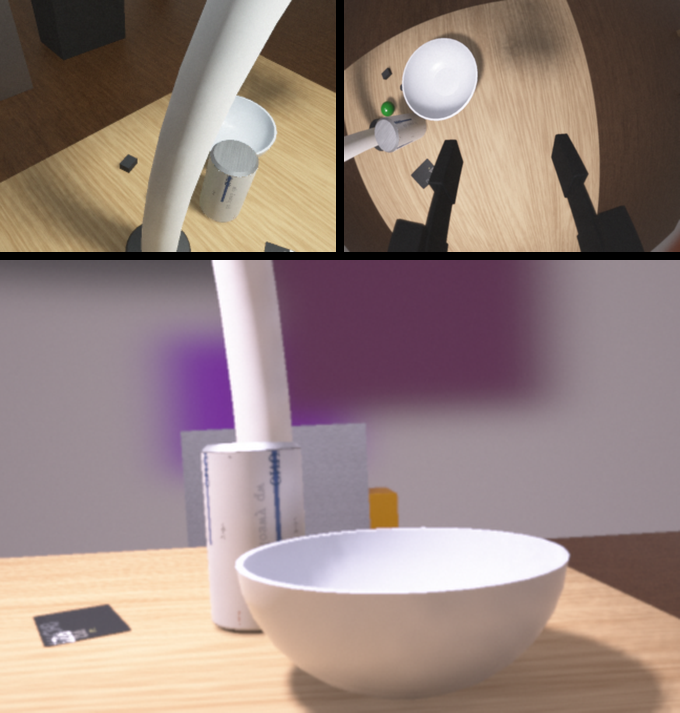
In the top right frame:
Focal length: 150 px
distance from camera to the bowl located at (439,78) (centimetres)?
31.8 cm
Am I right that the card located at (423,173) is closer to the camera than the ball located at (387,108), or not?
No
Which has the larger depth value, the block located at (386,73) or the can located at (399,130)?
The block
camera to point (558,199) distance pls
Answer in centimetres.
39.1 cm
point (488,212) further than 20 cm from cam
Yes
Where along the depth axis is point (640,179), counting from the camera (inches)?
53.9 in
